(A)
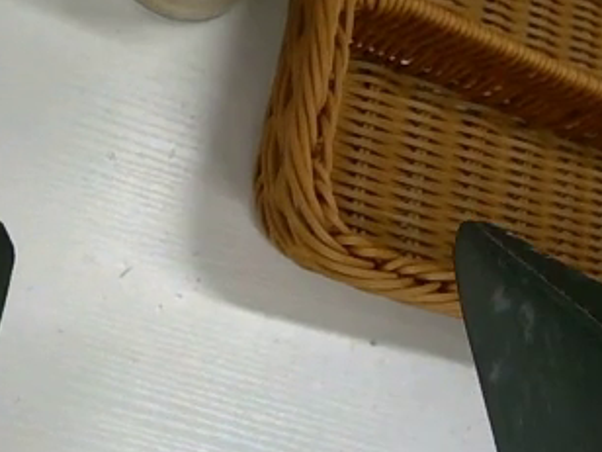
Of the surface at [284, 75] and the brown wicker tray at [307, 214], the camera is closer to the brown wicker tray at [307, 214].
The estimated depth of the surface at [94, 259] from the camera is 287 mm.
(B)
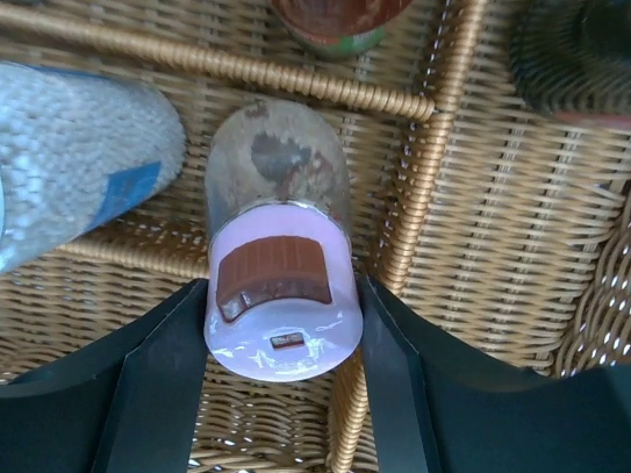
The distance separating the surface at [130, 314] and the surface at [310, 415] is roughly 116 mm.
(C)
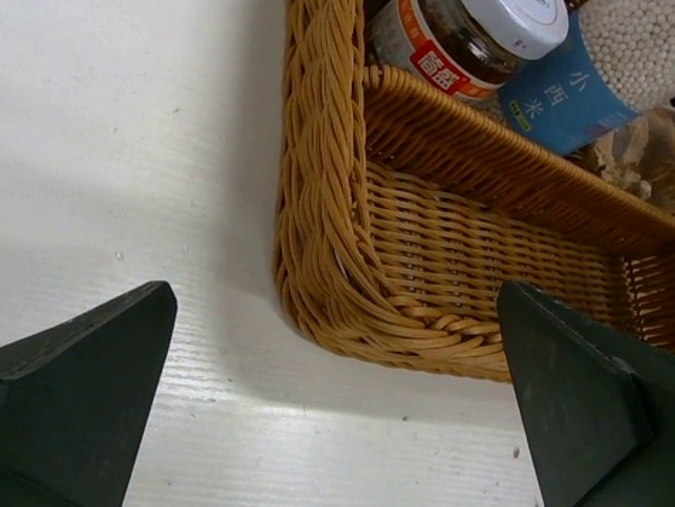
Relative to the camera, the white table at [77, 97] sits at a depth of 210 mm.
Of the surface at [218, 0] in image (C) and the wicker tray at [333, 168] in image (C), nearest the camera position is the wicker tray at [333, 168] in image (C).
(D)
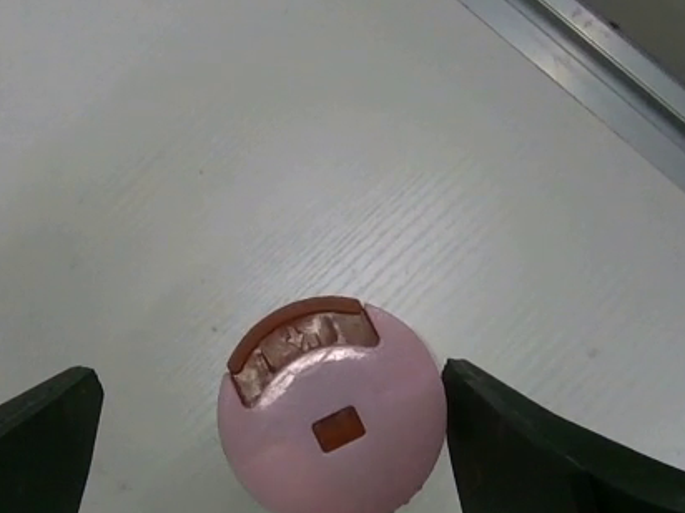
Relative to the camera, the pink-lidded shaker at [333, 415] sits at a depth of 128 mm.
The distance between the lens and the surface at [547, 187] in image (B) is 227 mm.
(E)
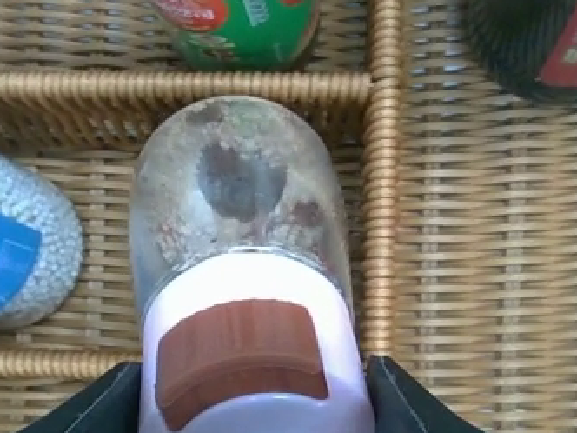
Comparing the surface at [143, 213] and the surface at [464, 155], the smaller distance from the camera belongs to the surface at [143, 213].
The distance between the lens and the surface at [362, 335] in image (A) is 332 mm.
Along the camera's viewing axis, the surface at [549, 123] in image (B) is 220 mm out.
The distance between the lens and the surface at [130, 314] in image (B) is 253 mm.
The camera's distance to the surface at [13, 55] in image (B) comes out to 215 mm.
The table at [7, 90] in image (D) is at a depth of 273 mm.
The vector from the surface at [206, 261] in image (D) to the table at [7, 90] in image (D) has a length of 119 mm.
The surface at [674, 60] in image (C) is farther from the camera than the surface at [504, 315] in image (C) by 79 mm.
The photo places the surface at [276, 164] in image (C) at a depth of 251 mm.
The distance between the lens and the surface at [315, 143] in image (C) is 212 mm.
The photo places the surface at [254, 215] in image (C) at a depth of 236 mm.
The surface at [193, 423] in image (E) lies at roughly 115 mm from the camera.
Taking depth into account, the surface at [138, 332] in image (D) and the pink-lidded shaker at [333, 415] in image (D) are 141 mm apart.
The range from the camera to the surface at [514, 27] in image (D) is 272 mm.
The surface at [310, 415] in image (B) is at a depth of 257 mm.
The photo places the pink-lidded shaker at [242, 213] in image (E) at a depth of 152 mm.
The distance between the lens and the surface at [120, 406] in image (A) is 288 mm.
